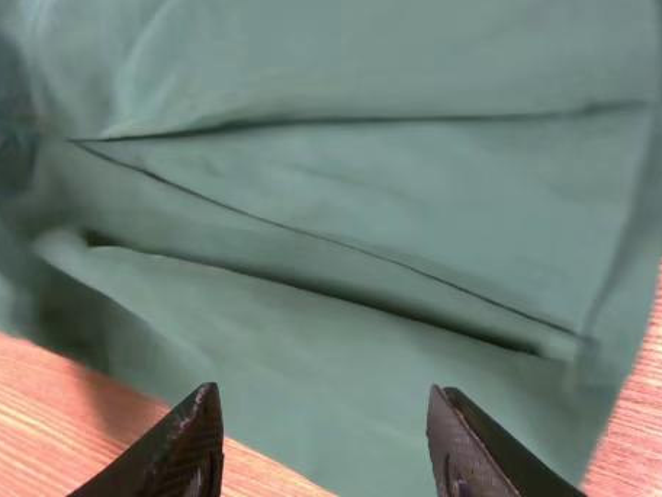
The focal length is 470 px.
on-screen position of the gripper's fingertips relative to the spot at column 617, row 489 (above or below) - above
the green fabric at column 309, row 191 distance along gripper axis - 15.3 centimeters
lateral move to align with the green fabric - left: 1.5 centimeters
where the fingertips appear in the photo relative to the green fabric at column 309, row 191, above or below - below
